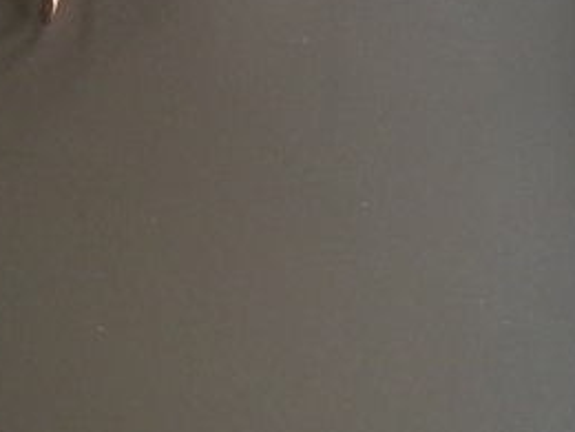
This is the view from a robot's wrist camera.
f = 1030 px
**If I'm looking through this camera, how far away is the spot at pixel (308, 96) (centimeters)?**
The depth is 36.4 cm.

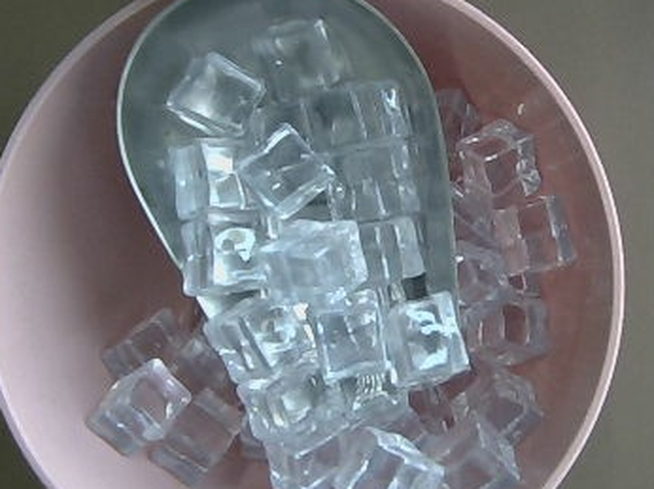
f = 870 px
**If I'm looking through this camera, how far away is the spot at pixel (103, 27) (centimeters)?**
The depth is 27.7 cm.

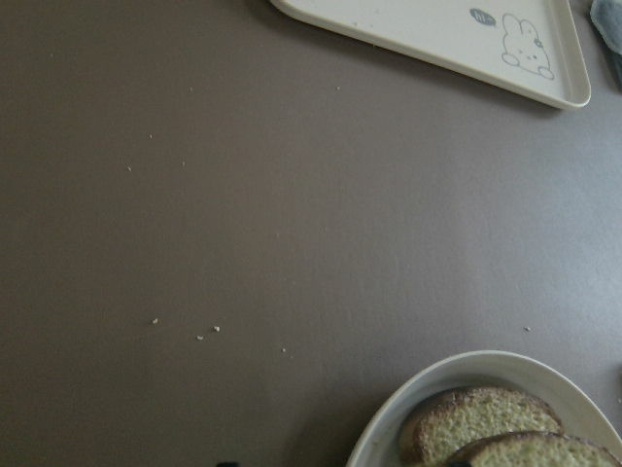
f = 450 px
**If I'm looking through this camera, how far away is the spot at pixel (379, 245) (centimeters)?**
The depth is 26.9 cm.

